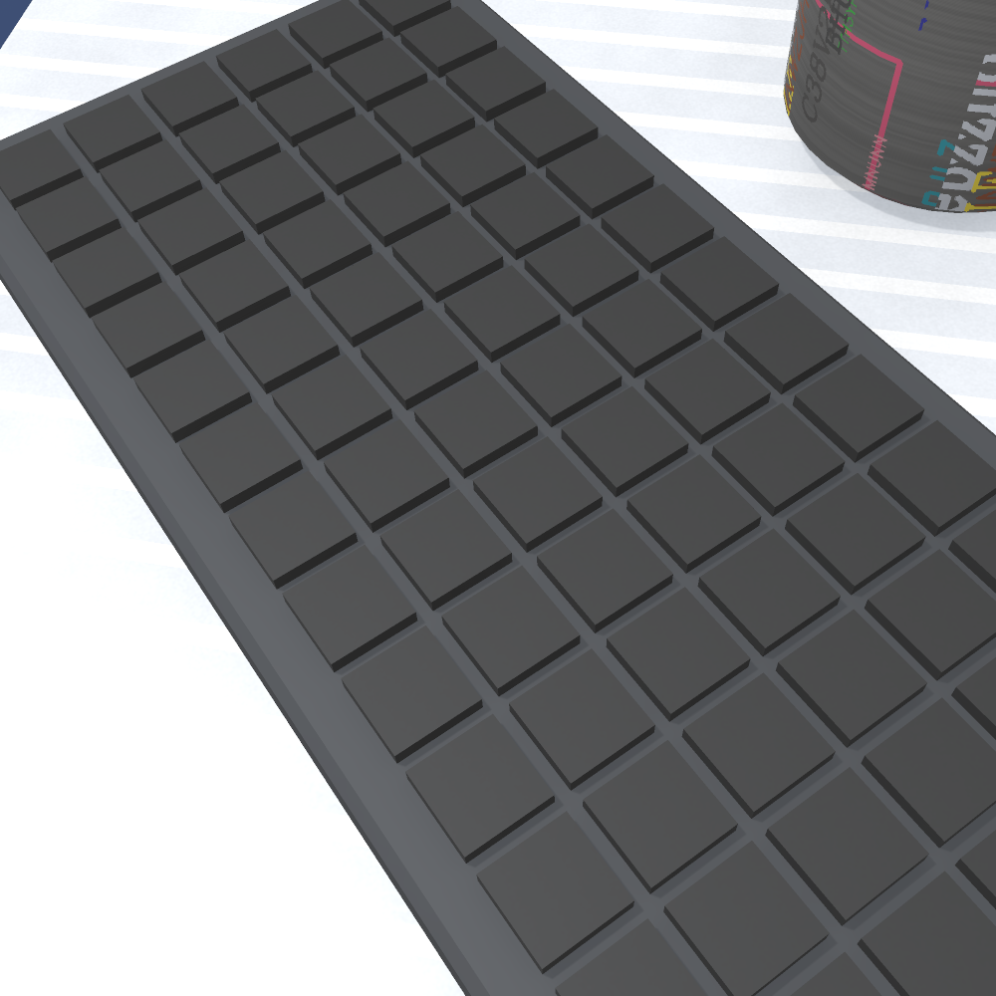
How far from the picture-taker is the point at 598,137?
0.270 m

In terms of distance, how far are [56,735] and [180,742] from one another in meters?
0.022

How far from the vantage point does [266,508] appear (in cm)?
21.6

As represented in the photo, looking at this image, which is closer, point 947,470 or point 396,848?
point 396,848

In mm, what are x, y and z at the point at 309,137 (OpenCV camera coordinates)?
(-41, -78, 273)

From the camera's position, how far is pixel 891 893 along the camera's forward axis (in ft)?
0.583

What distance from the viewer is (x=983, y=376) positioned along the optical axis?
0.246 meters

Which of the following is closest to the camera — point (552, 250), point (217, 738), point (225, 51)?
point (217, 738)

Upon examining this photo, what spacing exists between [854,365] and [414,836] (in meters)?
0.115

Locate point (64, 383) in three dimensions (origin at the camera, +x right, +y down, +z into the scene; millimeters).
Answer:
(-89, -23, 256)

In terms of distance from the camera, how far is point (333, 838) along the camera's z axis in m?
0.200

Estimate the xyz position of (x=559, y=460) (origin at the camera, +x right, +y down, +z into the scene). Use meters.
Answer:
(0.011, -0.007, 0.219)

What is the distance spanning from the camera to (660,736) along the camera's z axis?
0.631ft

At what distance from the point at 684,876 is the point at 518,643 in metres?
0.044

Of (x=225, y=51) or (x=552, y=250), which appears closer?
(x=552, y=250)

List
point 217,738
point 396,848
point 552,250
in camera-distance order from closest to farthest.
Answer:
point 396,848
point 217,738
point 552,250

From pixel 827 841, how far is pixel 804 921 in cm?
1.2

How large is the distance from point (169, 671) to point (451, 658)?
0.173 ft

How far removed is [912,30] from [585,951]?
176 millimetres

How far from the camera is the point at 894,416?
22.1 cm

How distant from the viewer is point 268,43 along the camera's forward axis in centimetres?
28.8

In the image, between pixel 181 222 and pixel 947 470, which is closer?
pixel 947 470

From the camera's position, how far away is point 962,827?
0.180 meters
